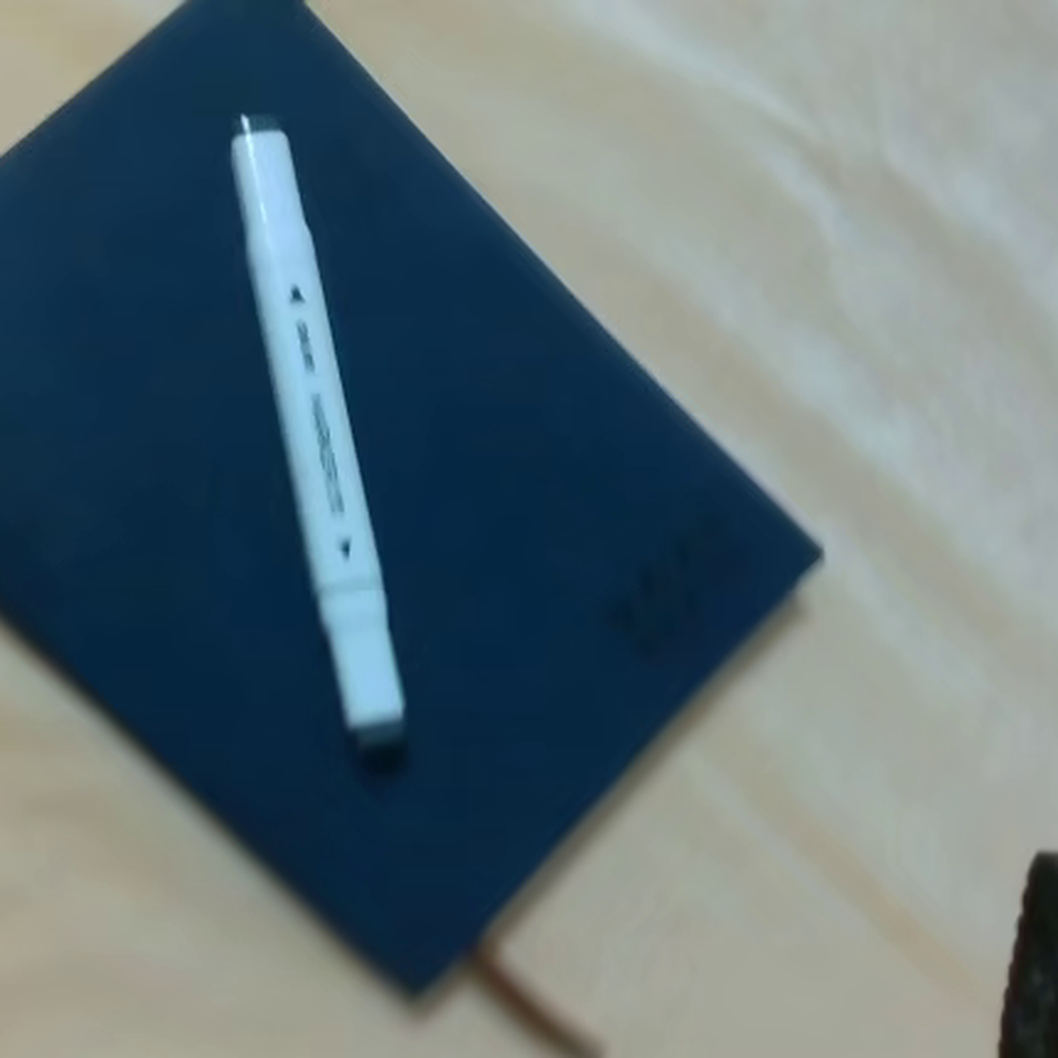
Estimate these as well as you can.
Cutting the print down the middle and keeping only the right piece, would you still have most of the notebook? no
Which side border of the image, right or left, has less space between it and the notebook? left
